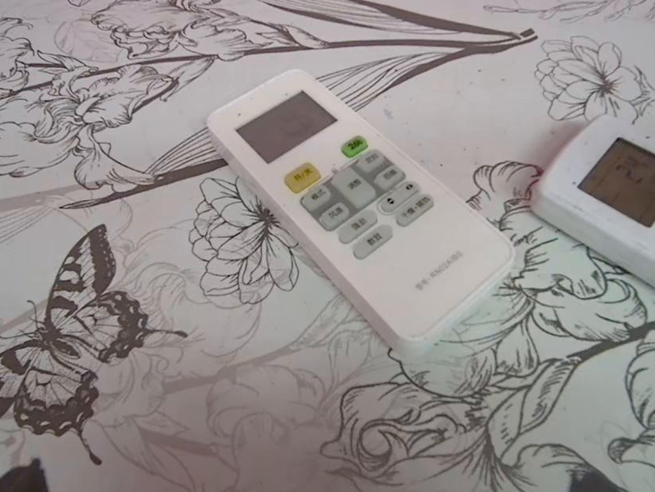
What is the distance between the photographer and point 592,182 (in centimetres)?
20.8

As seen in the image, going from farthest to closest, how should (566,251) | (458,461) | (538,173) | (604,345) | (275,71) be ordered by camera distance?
1. (275,71)
2. (538,173)
3. (566,251)
4. (604,345)
5. (458,461)

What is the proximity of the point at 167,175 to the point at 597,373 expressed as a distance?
0.182 metres

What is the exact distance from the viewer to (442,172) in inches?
9.14

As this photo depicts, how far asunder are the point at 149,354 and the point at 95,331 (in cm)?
2.4

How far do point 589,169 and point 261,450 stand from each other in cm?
15.6

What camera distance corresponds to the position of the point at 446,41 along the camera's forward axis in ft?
0.926

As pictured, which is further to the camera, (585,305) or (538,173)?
(538,173)

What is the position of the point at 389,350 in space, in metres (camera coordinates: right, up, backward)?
(0.020, -0.033, -0.188)

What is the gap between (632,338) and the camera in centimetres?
19.1

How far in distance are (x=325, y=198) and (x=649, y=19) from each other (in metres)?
0.216

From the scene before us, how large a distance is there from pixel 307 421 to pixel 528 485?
0.221 ft

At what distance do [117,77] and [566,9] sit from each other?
0.249 meters

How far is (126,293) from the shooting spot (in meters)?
0.202

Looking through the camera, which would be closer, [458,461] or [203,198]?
[458,461]

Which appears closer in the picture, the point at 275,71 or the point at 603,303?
the point at 603,303

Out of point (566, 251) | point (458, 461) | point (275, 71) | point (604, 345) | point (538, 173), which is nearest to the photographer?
point (458, 461)

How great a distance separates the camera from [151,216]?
22.2 centimetres

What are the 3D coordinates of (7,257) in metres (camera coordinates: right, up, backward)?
(-0.131, -0.004, -0.213)

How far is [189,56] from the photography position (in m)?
0.282

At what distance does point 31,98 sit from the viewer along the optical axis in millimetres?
266

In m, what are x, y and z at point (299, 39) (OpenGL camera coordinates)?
(-0.017, 0.107, -0.287)

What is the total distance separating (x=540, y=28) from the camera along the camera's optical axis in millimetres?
285
